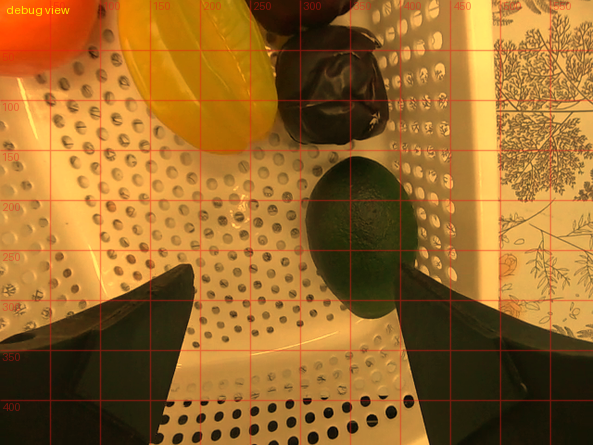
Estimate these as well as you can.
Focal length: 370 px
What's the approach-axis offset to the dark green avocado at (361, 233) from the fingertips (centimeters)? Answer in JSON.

{"value_cm": 2.8}

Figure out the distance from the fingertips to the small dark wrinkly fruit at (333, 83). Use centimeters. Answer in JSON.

{"value_cm": 8.3}

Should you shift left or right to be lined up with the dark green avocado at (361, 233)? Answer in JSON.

{"value": "right"}

